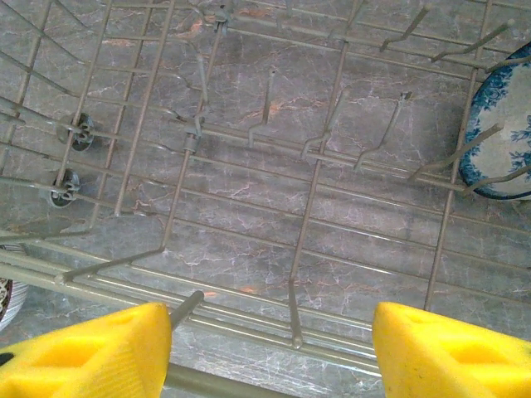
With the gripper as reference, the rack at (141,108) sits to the left.
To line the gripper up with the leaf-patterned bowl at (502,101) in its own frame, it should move 7.3 inches to the right and 1.1 inches up.
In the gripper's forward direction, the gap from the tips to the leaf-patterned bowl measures 7.6 inches.
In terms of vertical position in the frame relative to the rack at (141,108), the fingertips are further down.
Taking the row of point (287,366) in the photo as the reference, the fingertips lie above it.
